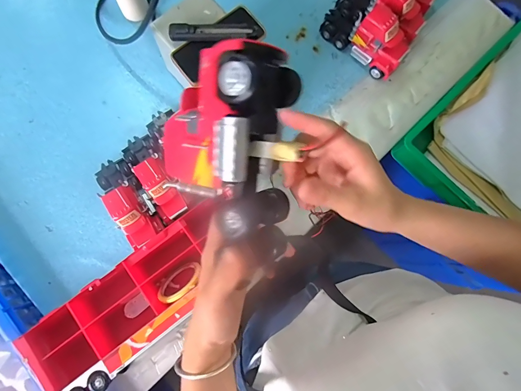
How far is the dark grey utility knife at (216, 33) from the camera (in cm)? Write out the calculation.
Edges: (168, 32), (254, 32)
Physical size across the view ≈ 15.2 cm
Apparent size = 254 - 168 = 86 px
Focal length ≈ 320 px
Depth = focal length × physical size / apparent size = 320 × 15.2 / 86 = 56.6 cm
